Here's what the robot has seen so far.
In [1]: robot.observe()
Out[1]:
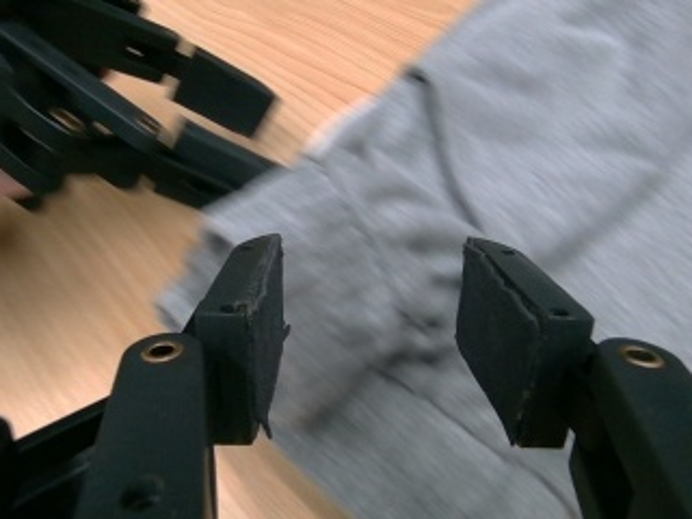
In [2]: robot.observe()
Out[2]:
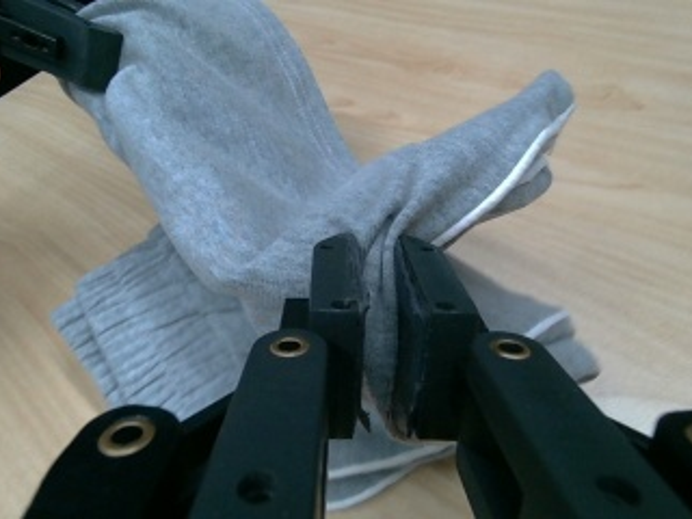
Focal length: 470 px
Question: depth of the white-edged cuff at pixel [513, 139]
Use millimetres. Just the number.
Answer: 112

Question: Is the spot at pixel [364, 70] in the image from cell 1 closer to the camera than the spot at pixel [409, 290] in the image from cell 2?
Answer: no

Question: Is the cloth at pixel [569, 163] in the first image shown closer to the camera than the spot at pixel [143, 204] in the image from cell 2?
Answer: yes

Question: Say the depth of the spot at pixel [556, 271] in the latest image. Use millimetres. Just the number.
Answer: 216

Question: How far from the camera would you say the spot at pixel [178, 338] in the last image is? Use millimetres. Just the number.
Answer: 223

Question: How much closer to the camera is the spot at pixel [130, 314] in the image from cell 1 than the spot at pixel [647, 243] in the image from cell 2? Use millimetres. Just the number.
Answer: 31

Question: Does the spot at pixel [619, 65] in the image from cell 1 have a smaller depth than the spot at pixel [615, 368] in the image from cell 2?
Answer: no

